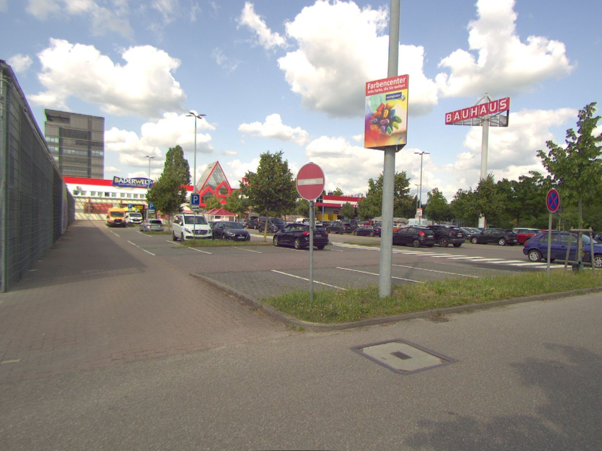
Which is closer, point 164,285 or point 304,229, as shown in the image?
point 164,285

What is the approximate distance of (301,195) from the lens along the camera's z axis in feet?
20.7

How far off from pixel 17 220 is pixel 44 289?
3.01 m

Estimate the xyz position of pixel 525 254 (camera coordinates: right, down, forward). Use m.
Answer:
(10.50, 1.31, 17.37)

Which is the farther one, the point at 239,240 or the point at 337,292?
the point at 239,240

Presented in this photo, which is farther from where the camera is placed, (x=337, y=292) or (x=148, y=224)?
(x=148, y=224)

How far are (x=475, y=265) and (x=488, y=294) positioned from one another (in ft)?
21.9

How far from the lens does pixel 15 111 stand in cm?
866

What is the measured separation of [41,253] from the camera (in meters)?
14.4

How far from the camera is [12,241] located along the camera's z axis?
8.52m

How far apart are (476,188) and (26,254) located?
123 ft

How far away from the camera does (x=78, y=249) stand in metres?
16.3

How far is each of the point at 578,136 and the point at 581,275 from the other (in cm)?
378

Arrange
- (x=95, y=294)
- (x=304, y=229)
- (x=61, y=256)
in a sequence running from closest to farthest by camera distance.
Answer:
(x=95, y=294) → (x=61, y=256) → (x=304, y=229)

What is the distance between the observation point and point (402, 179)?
2991cm

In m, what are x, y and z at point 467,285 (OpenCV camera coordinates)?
(3.63, 1.27, 8.09)

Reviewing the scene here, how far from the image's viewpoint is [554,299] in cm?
770

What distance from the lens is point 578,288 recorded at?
8.87m

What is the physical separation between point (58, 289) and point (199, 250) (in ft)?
33.1

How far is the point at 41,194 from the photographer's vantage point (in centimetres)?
1496

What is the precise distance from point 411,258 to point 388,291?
9052 mm

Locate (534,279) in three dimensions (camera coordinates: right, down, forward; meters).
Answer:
(5.53, 1.24, 8.82)

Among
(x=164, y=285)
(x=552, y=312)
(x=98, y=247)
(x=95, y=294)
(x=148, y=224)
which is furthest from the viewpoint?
(x=148, y=224)
